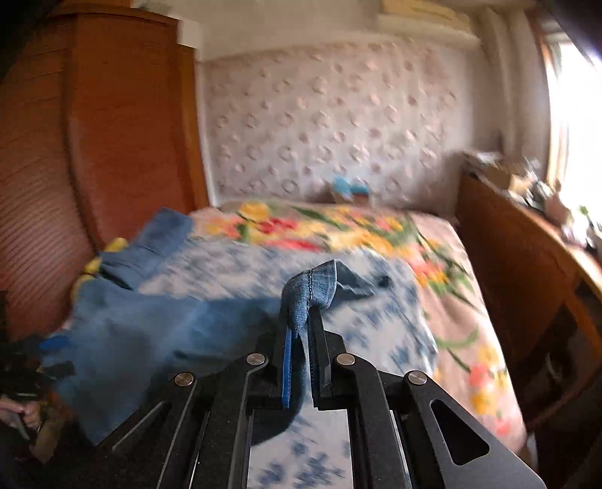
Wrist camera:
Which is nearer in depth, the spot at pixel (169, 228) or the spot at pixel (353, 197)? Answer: spot at pixel (169, 228)
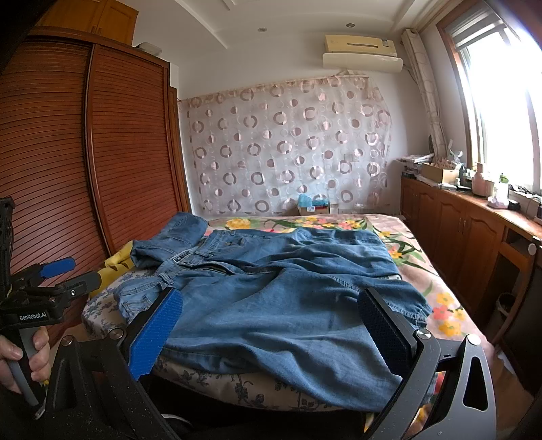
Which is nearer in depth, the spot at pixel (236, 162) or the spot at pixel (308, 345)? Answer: spot at pixel (308, 345)
